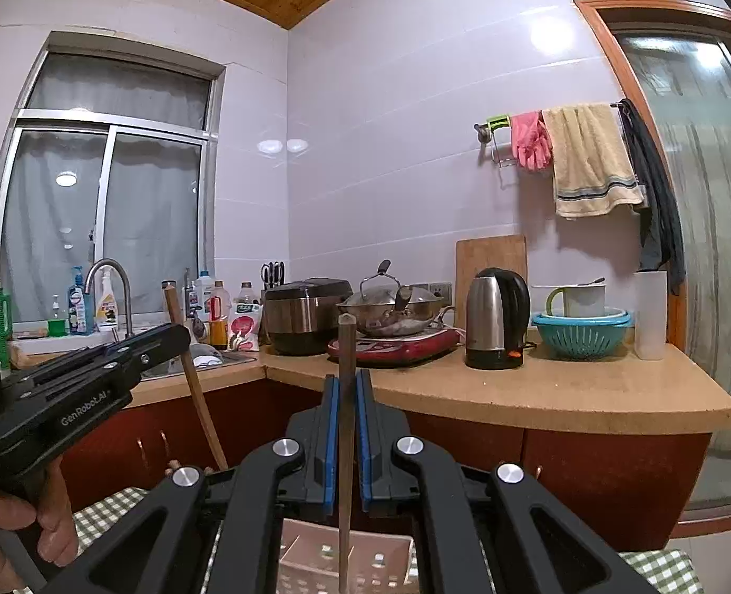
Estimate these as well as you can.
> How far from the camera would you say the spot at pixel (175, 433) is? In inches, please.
26.1 inches
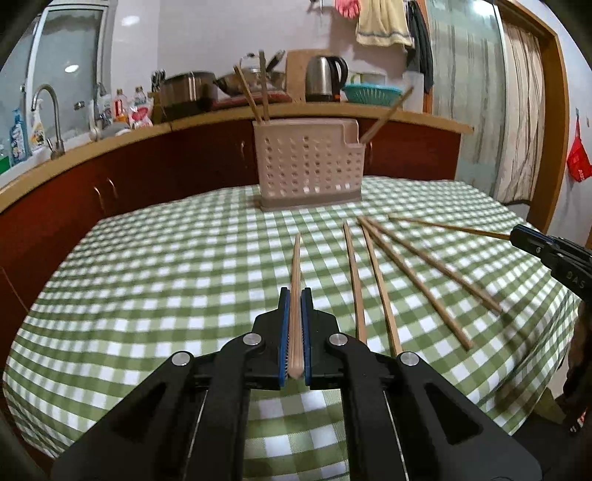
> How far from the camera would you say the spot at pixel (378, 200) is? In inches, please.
16.3 inches
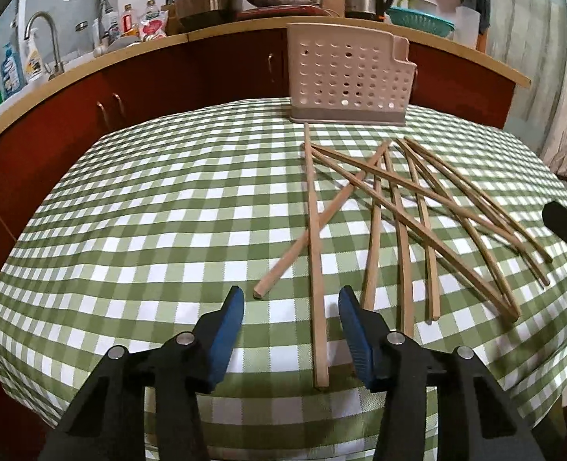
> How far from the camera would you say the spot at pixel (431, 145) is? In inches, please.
11.2 inches
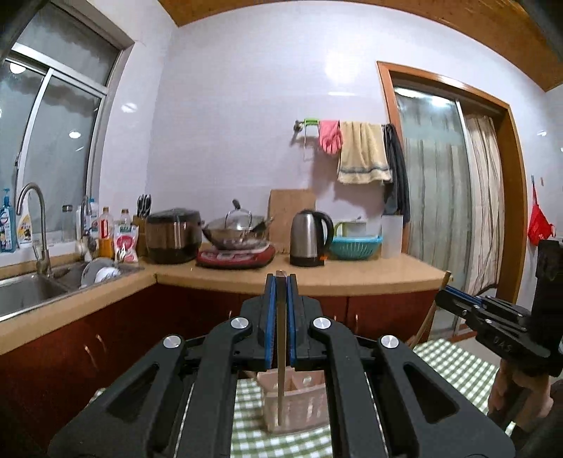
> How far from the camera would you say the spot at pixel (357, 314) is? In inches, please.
26.0 inches
